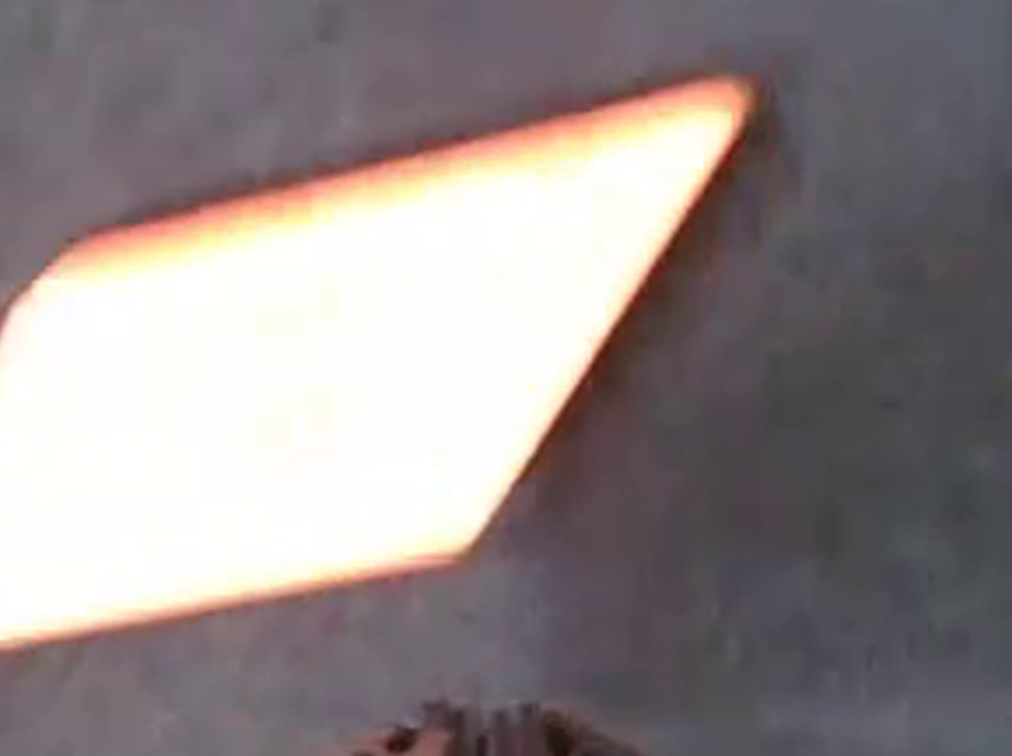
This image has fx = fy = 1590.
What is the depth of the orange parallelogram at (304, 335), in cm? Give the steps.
Real span ≈ 3.1 cm
Edge pixels: (268, 193), (366, 577)
Span in pixels = √((366 - 268)² + (577 - 193)²) = 396 px
Depth = focal length · real span / span in pixels = 1590 · 3.1 / 396 = 12.4 cm
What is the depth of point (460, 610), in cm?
12.4
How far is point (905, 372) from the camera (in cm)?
11.0
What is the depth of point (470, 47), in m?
0.101
